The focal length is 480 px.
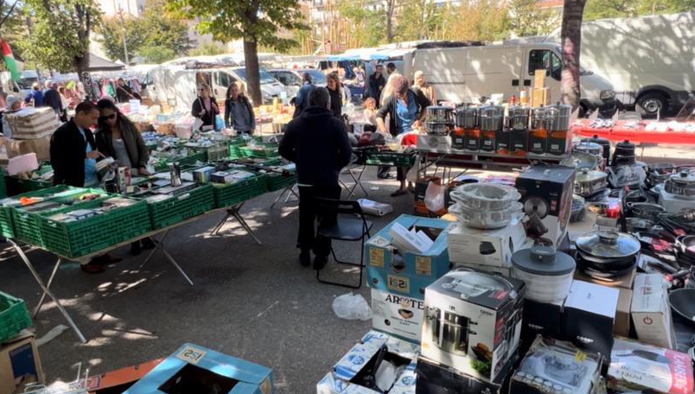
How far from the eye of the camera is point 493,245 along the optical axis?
92.9 inches

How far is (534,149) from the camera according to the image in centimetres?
540

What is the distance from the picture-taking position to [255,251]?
550 centimetres

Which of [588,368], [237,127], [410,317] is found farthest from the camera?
[237,127]

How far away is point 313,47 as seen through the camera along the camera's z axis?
54.0 meters

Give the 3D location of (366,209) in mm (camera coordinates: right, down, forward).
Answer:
(230, 155, 6244)

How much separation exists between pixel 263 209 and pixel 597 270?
510cm

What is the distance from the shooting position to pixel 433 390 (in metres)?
2.05

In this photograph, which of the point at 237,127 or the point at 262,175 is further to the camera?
the point at 237,127

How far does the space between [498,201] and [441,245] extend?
636 millimetres

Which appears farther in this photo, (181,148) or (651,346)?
(181,148)

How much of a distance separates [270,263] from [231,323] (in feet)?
4.01

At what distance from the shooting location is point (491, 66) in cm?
1323

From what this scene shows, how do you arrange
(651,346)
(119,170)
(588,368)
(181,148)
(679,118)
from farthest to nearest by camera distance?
(679,118) → (181,148) → (119,170) → (651,346) → (588,368)

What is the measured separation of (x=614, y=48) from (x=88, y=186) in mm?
13750

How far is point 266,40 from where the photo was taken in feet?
31.8

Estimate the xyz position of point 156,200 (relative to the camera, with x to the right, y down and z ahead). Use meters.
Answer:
(-1.64, 0.03, 4.12)

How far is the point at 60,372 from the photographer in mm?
3480

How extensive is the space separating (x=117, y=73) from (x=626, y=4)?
30.3 meters

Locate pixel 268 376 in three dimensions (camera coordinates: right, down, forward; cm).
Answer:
(-39, 88, 241)

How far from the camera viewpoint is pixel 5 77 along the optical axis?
25753 millimetres

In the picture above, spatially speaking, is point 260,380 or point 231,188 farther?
point 231,188

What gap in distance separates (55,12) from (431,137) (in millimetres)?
12438
